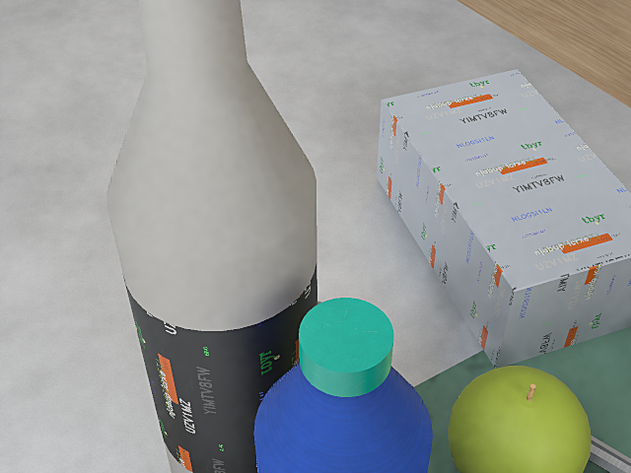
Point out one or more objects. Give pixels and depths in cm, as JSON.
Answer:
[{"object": "box", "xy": [510, 214], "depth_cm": 47.2}]

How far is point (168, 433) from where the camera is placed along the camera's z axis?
385mm

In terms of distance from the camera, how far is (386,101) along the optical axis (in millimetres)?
545

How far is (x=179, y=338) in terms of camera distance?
318mm

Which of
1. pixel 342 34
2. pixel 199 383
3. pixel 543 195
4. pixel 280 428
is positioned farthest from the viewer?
pixel 342 34

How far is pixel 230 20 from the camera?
0.255 metres

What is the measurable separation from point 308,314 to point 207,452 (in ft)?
0.415

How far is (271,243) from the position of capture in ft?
0.955

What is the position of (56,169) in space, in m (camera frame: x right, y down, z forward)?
(-0.181, -0.047, 0.603)

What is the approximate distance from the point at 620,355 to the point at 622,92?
1484mm

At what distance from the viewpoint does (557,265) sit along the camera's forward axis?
1.462 ft

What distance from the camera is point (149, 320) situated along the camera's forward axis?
0.322 metres

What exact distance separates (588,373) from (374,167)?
20.8 centimetres

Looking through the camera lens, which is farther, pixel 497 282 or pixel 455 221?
pixel 455 221

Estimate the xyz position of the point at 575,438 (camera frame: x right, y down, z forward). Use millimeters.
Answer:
(118, 91, 391)

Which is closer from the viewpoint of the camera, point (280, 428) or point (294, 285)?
point (280, 428)

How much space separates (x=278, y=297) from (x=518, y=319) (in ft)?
0.614

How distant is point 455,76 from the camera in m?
0.681
